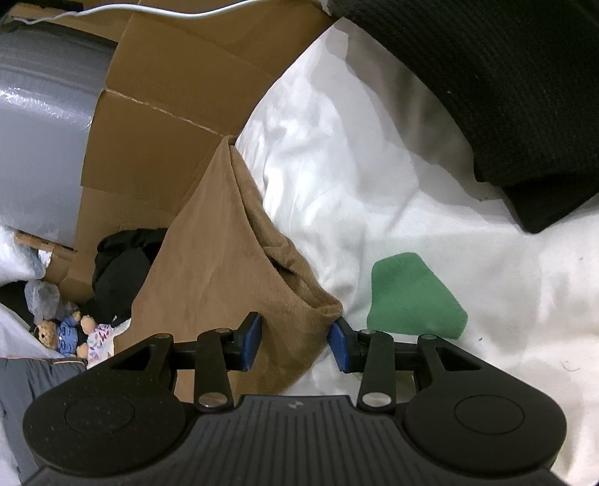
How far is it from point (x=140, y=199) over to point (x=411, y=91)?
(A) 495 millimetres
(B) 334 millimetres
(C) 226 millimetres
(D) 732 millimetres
(A) 495 millimetres
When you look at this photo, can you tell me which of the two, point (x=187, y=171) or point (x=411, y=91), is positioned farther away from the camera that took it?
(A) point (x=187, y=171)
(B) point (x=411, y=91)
(A) point (x=187, y=171)
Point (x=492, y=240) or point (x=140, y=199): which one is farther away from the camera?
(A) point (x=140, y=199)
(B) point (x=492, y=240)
(A) point (x=140, y=199)
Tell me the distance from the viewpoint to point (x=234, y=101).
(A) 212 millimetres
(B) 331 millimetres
(B) 331 millimetres
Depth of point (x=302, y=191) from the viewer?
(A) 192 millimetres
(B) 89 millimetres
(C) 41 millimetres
(A) 192 millimetres
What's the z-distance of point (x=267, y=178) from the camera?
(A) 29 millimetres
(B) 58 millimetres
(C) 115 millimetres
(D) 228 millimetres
(D) 228 millimetres
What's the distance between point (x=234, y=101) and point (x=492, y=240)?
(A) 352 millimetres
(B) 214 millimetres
(A) 352 millimetres
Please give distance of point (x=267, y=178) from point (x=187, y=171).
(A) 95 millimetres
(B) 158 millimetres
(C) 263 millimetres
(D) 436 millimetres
(C) 263 millimetres
